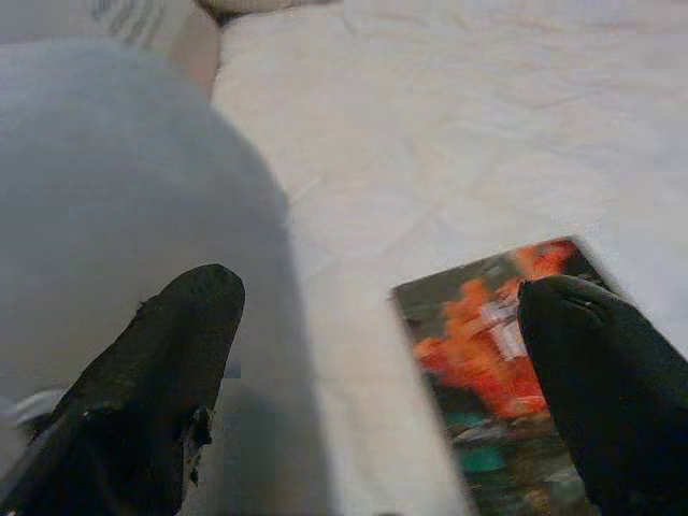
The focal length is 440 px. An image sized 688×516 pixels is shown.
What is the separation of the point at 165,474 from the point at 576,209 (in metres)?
0.407

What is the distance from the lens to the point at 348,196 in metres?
0.448

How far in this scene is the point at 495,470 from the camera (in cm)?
24.8

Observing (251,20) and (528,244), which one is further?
(251,20)

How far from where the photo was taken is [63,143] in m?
0.187

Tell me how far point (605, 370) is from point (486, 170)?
404 mm

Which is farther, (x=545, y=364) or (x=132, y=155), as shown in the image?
(x=132, y=155)

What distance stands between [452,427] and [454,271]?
121 mm

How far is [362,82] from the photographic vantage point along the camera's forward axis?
25.00 inches

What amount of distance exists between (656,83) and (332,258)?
452 mm

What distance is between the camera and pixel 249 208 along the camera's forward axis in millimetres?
271

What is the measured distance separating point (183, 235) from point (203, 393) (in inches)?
5.34

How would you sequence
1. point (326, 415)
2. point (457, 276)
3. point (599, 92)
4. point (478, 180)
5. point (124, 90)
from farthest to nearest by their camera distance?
1. point (599, 92)
2. point (478, 180)
3. point (457, 276)
4. point (326, 415)
5. point (124, 90)

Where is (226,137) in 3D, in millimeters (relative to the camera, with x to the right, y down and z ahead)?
(-86, -86, 304)

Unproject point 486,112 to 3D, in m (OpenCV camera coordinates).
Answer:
(0.165, -0.180, 0.528)

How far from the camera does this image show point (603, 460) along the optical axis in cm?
7.1

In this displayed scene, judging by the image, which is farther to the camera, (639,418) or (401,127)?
(401,127)

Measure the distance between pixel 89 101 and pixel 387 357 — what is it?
0.236 m

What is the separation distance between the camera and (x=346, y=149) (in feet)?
1.679

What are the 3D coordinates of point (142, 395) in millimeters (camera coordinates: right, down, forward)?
(-29, 18, 60)

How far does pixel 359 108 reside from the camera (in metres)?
0.581

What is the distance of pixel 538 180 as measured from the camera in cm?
42.6

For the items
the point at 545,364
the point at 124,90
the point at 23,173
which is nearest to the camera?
the point at 545,364
